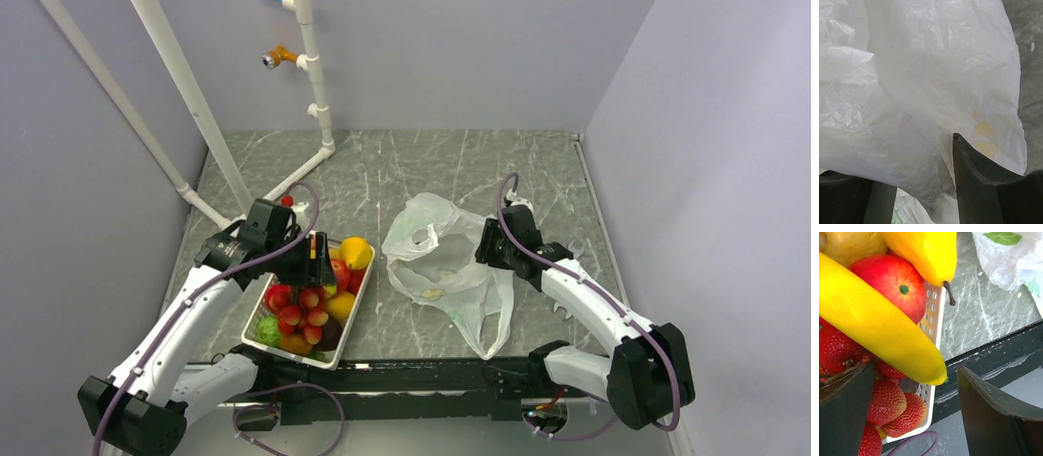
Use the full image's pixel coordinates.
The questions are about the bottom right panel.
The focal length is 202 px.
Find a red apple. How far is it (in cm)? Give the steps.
Position in the image: (897, 281)
Edges: (868, 257), (925, 304)
Size in pixels = √((925 - 868)² + (304 - 257)²) = 74 px
True size ≈ 6.2 cm
Distance = focal length · true size / size in pixels = 202 · 6.2 / 74 = 16.9 cm
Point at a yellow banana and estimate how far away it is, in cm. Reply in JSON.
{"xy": [857, 311], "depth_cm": 12.0}
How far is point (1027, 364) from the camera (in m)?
0.467
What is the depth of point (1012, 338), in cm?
41.9
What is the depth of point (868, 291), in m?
0.126
